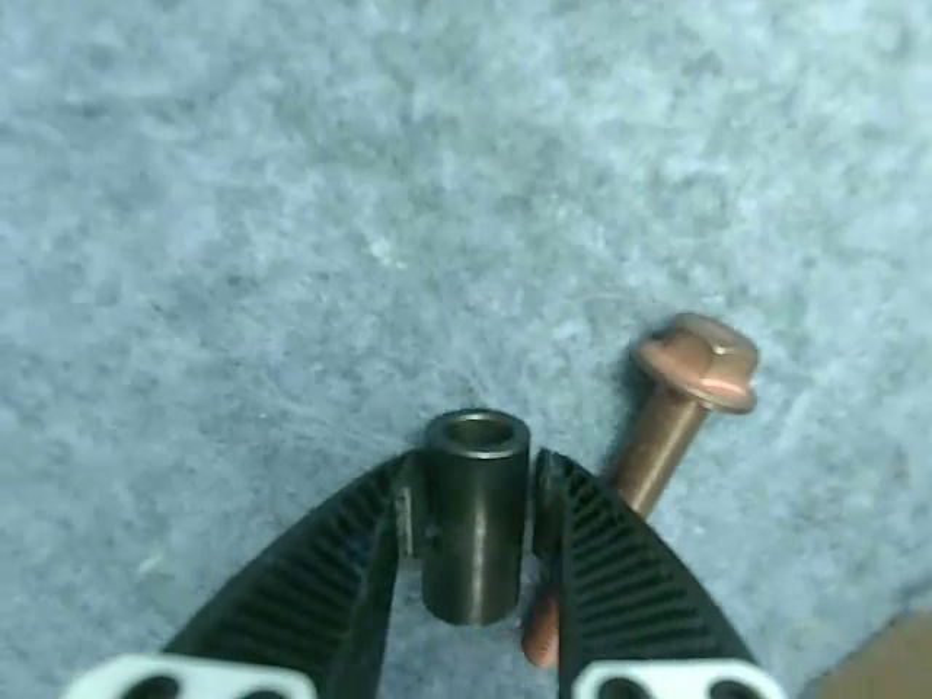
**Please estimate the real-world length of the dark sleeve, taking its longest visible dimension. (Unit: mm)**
38 millimeters.

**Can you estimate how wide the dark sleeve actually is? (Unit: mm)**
17 millimeters.

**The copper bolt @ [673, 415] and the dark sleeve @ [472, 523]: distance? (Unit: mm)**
37 millimeters.

